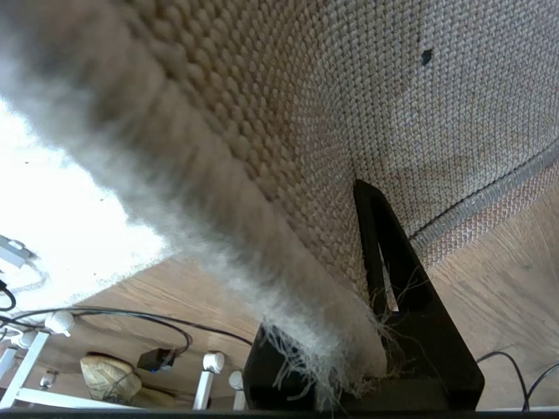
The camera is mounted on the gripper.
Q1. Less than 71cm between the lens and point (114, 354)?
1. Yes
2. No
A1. 2.

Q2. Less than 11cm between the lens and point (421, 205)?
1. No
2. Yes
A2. 1.

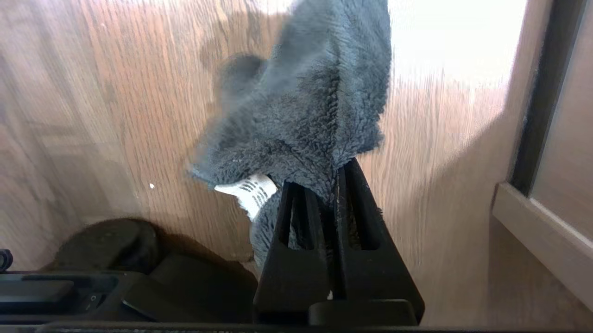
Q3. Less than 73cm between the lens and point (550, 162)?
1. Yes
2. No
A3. 1.

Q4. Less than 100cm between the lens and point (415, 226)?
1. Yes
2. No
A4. 1.

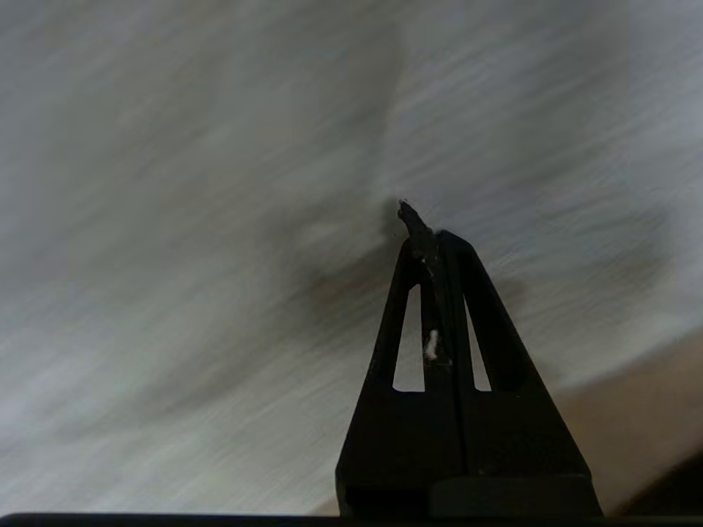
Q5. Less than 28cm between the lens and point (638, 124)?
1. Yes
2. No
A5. 1.

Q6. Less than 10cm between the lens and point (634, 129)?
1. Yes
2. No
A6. 2.

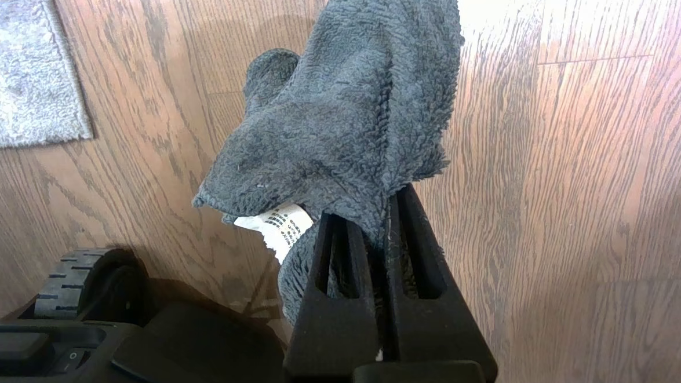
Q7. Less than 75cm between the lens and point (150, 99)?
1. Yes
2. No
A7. 1.

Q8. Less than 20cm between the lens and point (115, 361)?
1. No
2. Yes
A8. 1.

